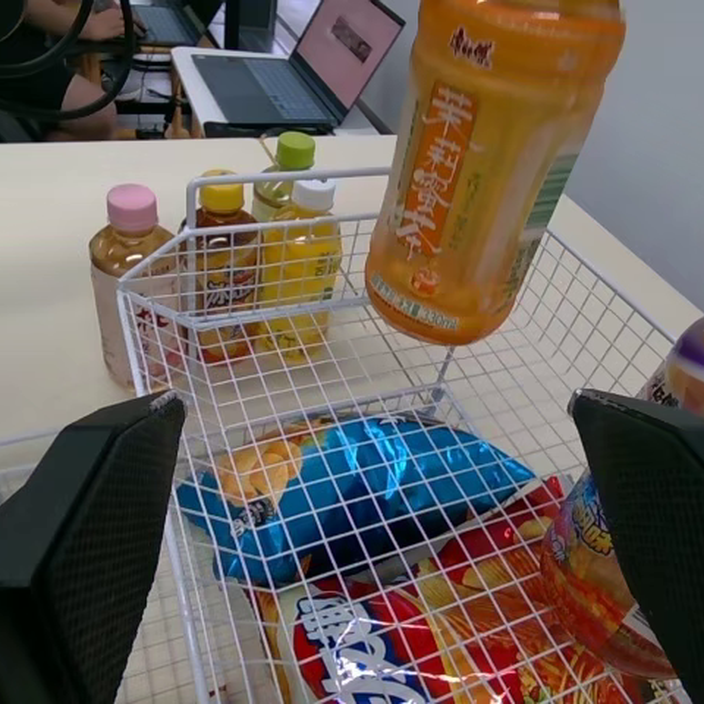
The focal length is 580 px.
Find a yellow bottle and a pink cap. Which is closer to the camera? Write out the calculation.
Yellow bottle: at (509, 74), depth ≈ 17.0 cm
Pink cap: at (132, 204), depth ≈ 36.2 cm
Compare the depths: 17.0 < 36.2
Closer: yellow bottle
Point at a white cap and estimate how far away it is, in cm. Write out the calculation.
Position in the image: (314, 194)
Endpoints: (292, 195), (333, 195)
Apparent span = 333 - 292 = 41 px
Physical span ≈ 3.0 cm
Depth = focal length × physical span / apparent span = 580 × 3.0 / 41 = 42.4 cm
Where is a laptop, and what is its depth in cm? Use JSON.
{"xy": [311, 88], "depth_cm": 130.1}
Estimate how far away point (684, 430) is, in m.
0.076
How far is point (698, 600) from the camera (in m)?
0.070
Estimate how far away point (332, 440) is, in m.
0.319
